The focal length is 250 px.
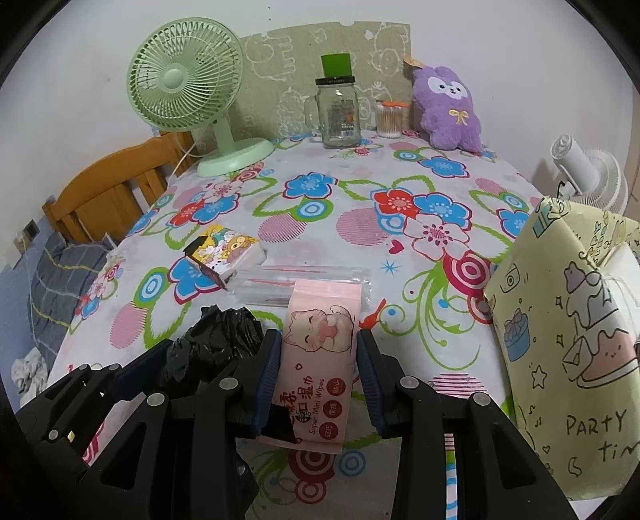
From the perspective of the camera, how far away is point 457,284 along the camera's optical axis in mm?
178

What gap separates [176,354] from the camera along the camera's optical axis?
10.8 centimetres

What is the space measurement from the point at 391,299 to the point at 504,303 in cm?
8.5

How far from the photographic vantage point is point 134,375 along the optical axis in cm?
9.9

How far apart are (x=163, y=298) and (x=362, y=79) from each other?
0.56 m

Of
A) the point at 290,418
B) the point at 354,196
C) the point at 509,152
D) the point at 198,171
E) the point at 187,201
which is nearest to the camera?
the point at 290,418

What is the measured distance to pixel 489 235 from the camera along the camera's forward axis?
0.692 ft

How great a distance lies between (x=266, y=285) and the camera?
18.0 cm

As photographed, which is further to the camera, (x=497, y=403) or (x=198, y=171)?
(x=198, y=171)

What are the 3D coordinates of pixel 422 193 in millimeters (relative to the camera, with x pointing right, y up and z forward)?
(130, 101, 277)

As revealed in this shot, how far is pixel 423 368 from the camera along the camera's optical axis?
138 millimetres

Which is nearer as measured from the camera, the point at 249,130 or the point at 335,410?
the point at 335,410

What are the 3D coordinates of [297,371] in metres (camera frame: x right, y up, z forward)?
(-0.010, -0.046, 0.110)

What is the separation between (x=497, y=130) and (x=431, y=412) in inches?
28.34

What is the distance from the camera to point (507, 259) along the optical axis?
0.12 m

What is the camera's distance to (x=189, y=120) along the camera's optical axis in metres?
0.31

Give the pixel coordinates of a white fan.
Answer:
[588,172]

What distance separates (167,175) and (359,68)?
583mm
